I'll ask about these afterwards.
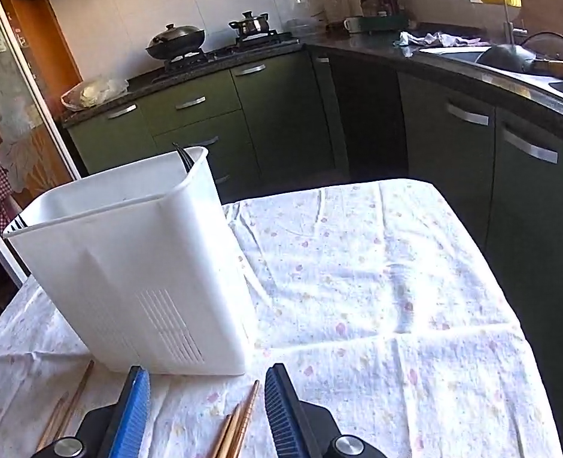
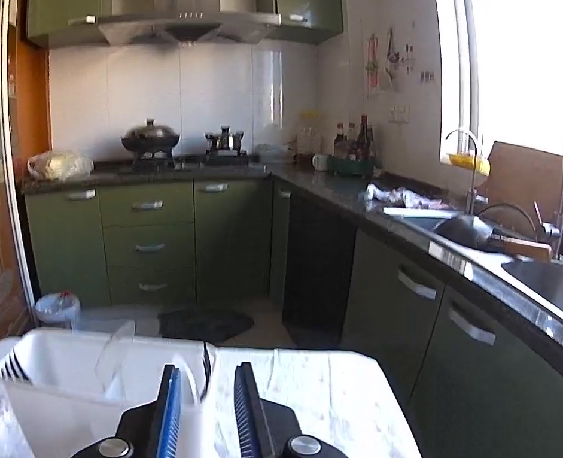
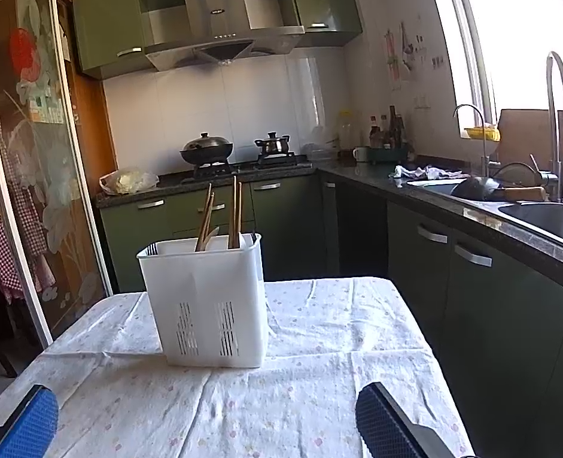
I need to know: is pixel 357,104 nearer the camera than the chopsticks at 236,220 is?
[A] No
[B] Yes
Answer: A
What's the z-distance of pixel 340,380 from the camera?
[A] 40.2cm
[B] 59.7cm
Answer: A
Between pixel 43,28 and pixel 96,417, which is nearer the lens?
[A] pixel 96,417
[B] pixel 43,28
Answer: A
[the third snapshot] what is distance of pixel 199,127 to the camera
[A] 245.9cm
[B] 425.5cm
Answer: A
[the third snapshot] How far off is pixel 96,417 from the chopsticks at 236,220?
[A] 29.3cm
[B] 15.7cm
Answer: A
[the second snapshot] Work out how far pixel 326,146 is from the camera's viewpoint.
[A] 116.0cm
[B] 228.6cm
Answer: B
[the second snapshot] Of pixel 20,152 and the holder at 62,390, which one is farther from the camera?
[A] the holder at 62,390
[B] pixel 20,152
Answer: B
